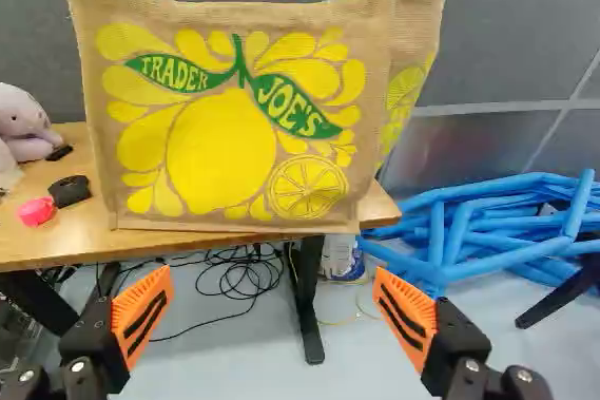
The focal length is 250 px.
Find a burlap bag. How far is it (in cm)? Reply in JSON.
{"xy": [226, 158], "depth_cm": 40.1}
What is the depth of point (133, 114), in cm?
36.5
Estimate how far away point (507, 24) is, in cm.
102.2
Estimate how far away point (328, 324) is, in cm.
104.6
